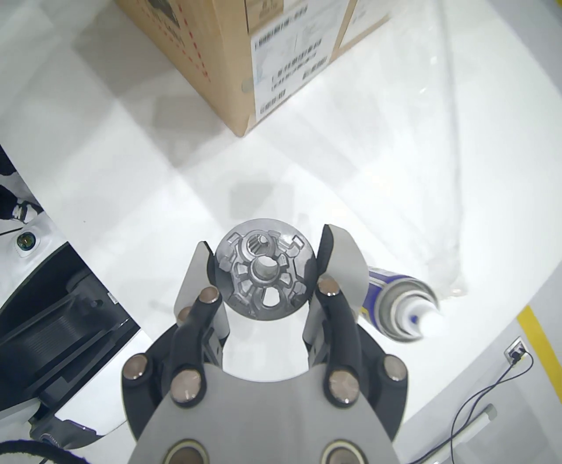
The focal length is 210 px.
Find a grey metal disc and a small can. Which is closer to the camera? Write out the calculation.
Grey metal disc: pixel (258, 287), depth ~ 10.4 cm
Small can: pixel (401, 305), depth ~ 12.7 cm
Compare the depths: 10.4 < 12.7
Closer to the camera: grey metal disc
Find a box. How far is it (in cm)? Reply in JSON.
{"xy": [246, 55], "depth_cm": 12.8}
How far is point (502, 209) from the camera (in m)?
0.235
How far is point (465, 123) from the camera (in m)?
0.234
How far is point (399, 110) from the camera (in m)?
0.234
